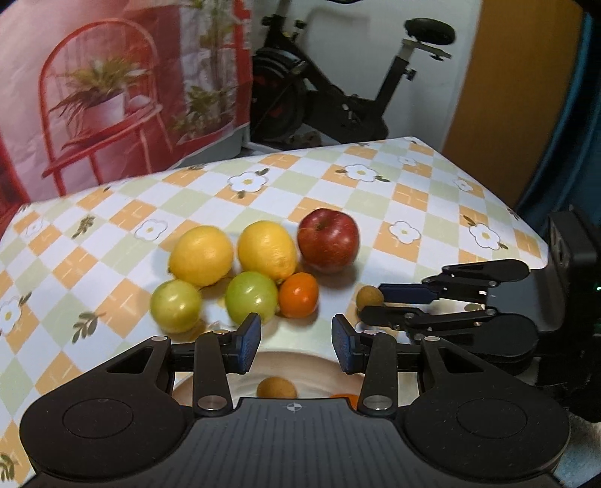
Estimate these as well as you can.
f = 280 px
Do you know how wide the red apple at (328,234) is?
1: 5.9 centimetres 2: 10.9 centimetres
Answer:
1
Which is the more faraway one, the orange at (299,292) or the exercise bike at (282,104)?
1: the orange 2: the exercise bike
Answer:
2
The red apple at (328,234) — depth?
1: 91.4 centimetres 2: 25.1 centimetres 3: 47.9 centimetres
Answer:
2
